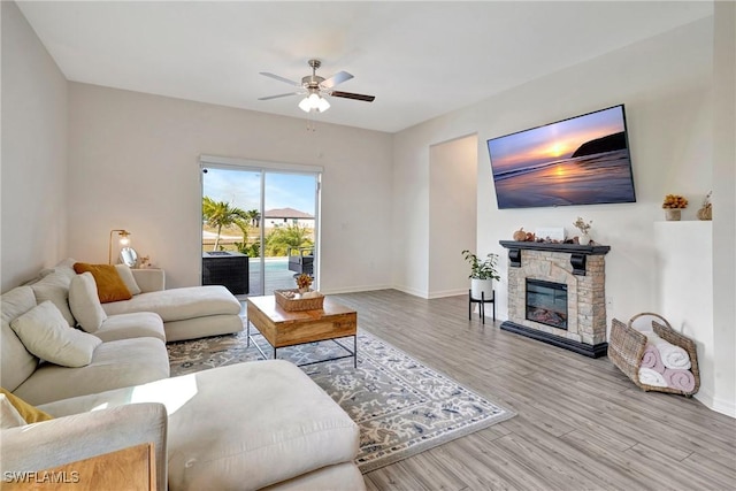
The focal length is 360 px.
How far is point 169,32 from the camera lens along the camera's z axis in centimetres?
334

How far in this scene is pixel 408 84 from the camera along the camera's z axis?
451 cm

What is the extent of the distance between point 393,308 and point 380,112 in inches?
122

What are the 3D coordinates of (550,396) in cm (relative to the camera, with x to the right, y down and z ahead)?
(136, 112, 266)

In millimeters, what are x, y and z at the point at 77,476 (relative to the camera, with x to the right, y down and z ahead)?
(-729, 581, 898)

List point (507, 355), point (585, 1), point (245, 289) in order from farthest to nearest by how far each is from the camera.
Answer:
point (245, 289)
point (507, 355)
point (585, 1)

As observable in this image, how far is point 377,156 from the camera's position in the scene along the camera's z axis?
274 inches

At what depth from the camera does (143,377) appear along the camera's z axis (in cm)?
207

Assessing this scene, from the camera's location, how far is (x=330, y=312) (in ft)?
10.2

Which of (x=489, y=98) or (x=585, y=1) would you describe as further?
(x=489, y=98)

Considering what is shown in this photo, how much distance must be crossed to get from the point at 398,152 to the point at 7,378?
6240mm

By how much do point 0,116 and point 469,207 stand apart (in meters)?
6.14

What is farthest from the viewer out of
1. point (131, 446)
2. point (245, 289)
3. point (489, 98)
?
point (245, 289)

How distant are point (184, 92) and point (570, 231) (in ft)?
17.3

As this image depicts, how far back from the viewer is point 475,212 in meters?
6.77

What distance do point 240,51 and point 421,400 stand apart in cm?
371

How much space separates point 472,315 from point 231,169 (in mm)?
4291

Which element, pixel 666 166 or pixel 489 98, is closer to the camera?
pixel 666 166

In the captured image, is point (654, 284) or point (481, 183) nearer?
point (654, 284)

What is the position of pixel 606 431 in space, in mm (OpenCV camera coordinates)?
(1462, 1141, 2189)

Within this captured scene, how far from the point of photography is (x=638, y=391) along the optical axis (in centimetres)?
272

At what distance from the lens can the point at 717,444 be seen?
81.0 inches

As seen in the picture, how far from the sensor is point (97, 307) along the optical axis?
2.76 metres
